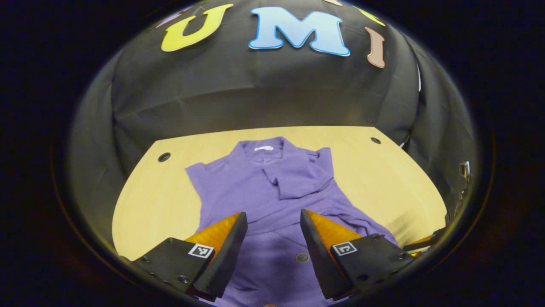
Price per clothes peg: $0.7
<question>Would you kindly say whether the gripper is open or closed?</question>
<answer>It is open</answer>
<question>What's the depth of the purple garment at pixel (x=272, y=192) in this frame?</question>
<answer>26.1 cm</answer>
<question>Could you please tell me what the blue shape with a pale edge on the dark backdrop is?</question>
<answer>The letter M</answer>
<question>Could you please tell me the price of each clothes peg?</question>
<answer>$0.7 per peg</answer>
<question>how far behind the point at (x=228, y=165), depth-wise, is the point at (x=229, y=125)?</question>
<answer>17.0 cm</answer>
<question>Along the viewing direction, how far away is the wooden table at pixel (x=383, y=179)?</question>
<answer>30.7 cm</answer>
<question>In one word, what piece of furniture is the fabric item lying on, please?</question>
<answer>Table</answer>
